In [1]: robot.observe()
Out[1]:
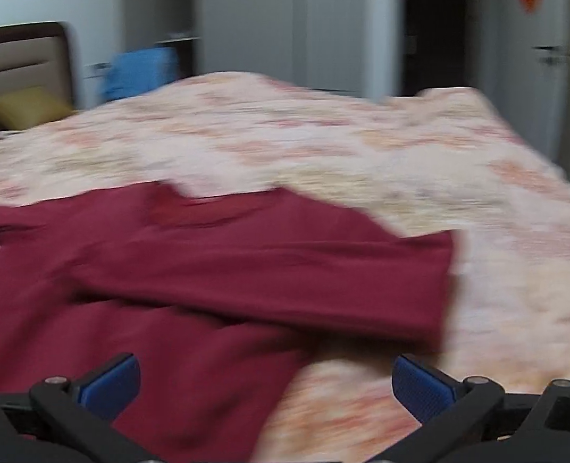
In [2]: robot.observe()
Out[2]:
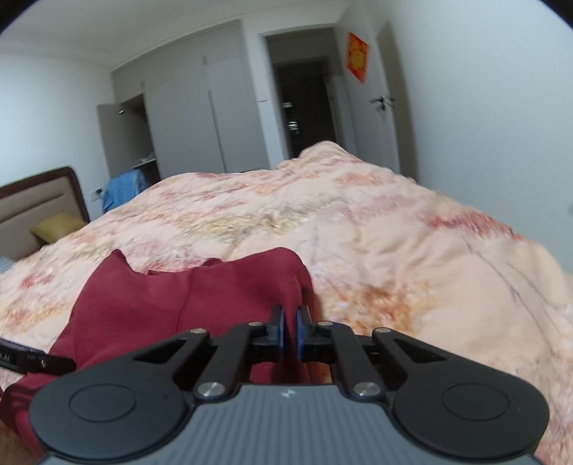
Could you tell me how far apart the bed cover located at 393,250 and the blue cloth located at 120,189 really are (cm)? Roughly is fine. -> Roughly 298 cm
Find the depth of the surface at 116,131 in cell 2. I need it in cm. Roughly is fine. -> Roughly 265 cm
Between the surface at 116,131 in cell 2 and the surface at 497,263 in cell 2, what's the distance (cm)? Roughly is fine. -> Roughly 375 cm
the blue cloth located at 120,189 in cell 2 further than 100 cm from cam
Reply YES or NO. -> YES
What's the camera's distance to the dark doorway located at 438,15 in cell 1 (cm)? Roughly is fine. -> Roughly 368 cm
